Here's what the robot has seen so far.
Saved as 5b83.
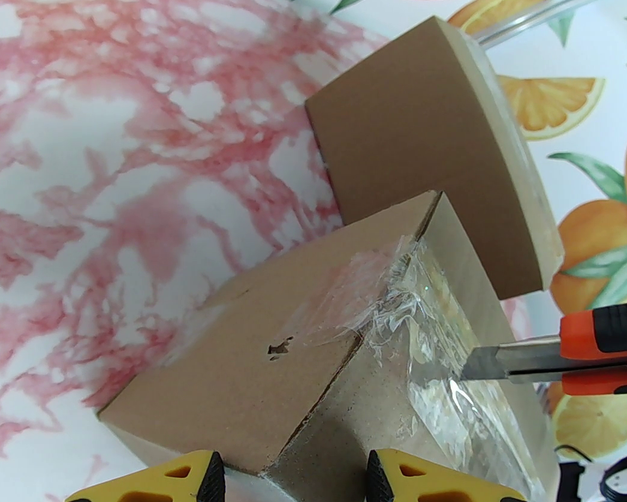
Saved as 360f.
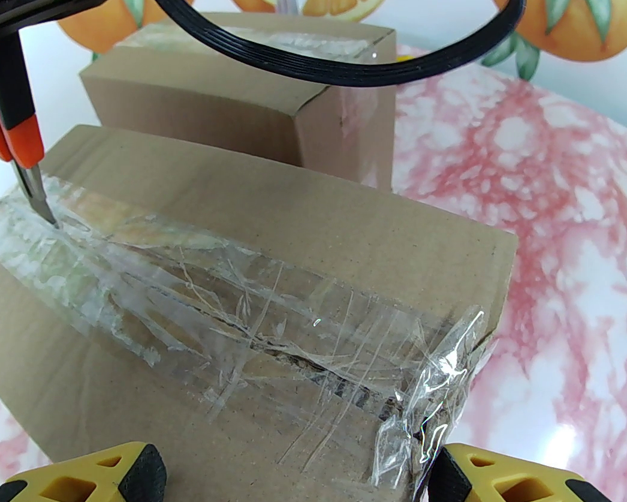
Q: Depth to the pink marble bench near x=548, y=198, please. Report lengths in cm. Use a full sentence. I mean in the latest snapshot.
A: The camera sees the pink marble bench near x=548, y=198 at a depth of 36.1 cm.
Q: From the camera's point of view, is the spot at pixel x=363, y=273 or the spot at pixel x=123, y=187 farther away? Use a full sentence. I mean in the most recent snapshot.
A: Measured from the camera, the farther of the spot at pixel x=123, y=187 and the spot at pixel x=363, y=273 is the spot at pixel x=123, y=187.
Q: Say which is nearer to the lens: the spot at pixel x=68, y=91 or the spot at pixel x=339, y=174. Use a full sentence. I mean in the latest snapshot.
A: Of the spot at pixel x=68, y=91 and the spot at pixel x=339, y=174, the lower depth value goes to the spot at pixel x=339, y=174.
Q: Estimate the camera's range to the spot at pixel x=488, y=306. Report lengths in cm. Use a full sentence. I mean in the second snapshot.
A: The image puts the spot at pixel x=488, y=306 at a depth of 11.5 cm.
